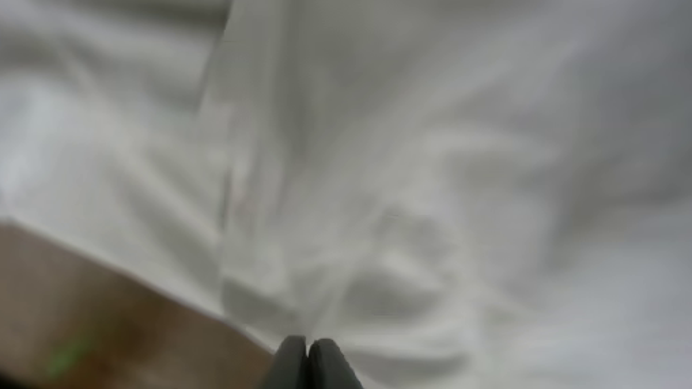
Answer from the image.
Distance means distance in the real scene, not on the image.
Question: Work out how far point (317, 44) is from point (125, 143).
Answer: approx 3.6 inches

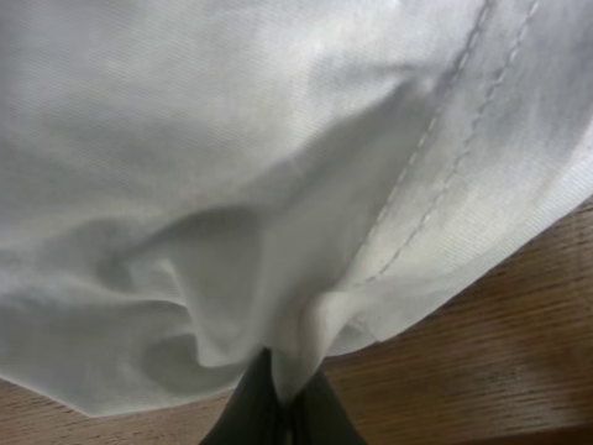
Question: Work out how far point (584, 151) is from point (46, 292).
Answer: approx 4.5 inches

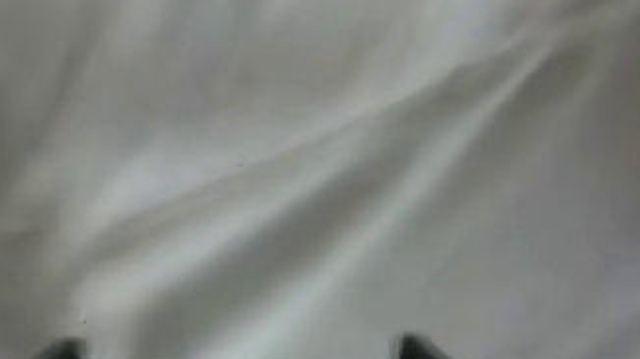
Question: Work out how far point (438, 254) is from point (305, 259).
Answer: approx 2.0 inches

